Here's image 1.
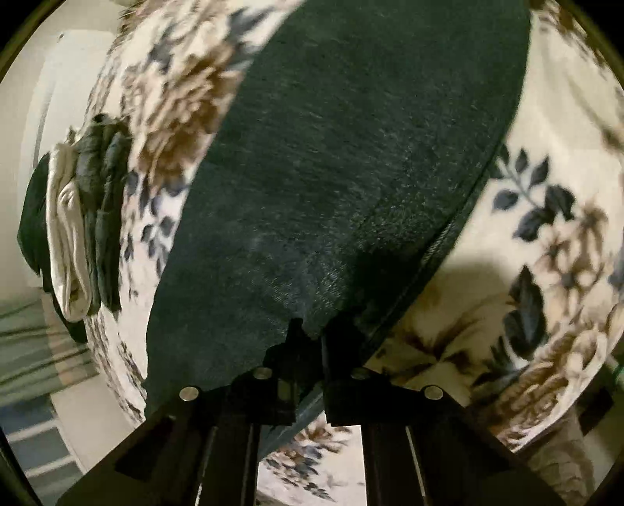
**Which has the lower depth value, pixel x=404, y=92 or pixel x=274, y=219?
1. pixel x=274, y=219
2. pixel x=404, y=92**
2. pixel x=404, y=92

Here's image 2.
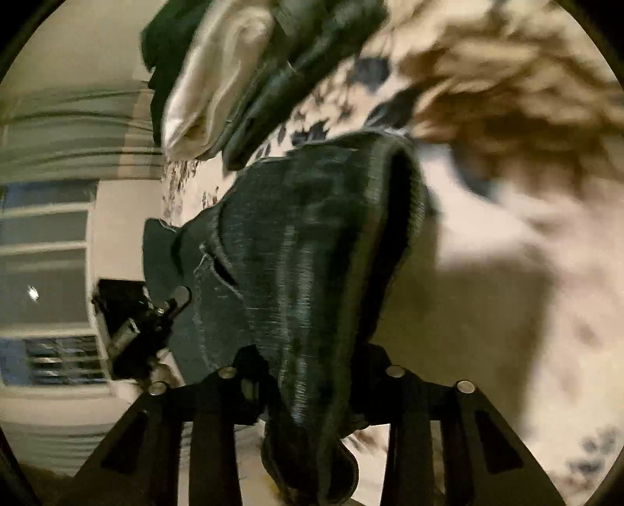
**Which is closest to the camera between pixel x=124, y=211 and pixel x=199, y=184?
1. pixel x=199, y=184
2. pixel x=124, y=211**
1. pixel x=199, y=184

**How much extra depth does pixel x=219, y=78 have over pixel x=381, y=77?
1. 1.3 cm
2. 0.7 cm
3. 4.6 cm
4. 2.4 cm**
3. 4.6 cm

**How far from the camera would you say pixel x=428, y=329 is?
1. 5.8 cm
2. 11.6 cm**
2. 11.6 cm

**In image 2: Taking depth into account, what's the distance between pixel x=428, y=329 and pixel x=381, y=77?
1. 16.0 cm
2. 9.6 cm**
1. 16.0 cm

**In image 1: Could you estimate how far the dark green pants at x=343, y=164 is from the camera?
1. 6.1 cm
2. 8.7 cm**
2. 8.7 cm

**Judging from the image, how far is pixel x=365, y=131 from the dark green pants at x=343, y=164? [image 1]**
1.6 cm.

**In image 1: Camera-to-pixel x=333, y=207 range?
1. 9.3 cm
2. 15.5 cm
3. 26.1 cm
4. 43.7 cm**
1. 9.3 cm

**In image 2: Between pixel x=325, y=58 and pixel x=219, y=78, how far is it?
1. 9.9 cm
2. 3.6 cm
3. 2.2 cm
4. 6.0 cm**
1. 9.9 cm

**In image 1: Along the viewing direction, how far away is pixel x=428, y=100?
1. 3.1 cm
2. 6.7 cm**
2. 6.7 cm

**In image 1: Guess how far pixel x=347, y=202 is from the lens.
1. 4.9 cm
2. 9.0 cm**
2. 9.0 cm

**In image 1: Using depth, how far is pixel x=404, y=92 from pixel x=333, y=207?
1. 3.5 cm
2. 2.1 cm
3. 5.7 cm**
3. 5.7 cm

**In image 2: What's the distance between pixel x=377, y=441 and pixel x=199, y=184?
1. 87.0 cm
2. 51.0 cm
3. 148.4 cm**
2. 51.0 cm

